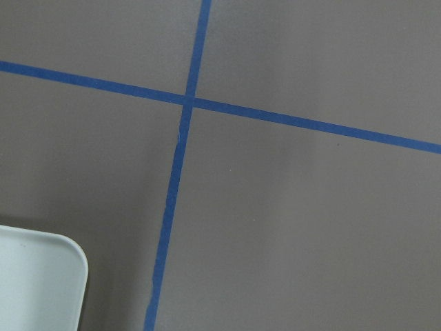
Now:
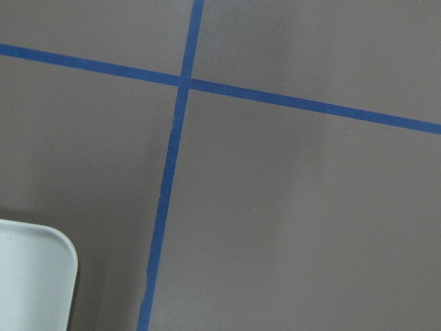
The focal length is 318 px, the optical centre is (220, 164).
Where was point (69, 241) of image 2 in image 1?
[80, 249]
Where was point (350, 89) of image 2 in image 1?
[341, 109]
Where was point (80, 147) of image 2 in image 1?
[91, 160]
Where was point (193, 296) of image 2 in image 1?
[195, 301]
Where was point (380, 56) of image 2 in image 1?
[369, 78]
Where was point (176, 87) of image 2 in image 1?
[180, 106]
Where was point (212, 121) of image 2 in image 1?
[214, 137]
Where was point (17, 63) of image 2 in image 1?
[33, 82]
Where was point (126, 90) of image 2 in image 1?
[134, 108]
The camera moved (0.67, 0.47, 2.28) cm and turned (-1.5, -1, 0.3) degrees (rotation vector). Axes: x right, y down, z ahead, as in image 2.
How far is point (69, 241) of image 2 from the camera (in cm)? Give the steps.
Match in image 1: (80, 249)
Lens distortion: small
Corrected for the turn = (80, 249) rotated by (1.5, 1, -0.3) degrees = (88, 240)
Shift in x = 88 − 69 = 19 px
Pixels from centre = 88 − 220 = -132 px
Depth = (focal length × move right − pixels from centre × move ahead) / shift = (318 × 0.67 − (-132) × 2.28) / 19 = (213.06 − (-300.96)) / 19 = 514.02 / 19 = 27.1 cm
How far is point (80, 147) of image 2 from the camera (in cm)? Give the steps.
Match in image 1: (91, 160)
Lens distortion: small
Corrected for the turn = (91, 160) rotated by (1.5, 1, -0.3) degrees = (97, 152)
Shift in x = 97 − 80 = 17 px
Pixels from centre = 97 − 220 = -123 px
Depth = (focal length × move right − pixels from centre × move ahead) / shift = (318 × 0.67 − (-123) × 2.28) / 17 = (213.06 − (-280.44)) / 17 = 493.5 / 17 = 29.0 cm
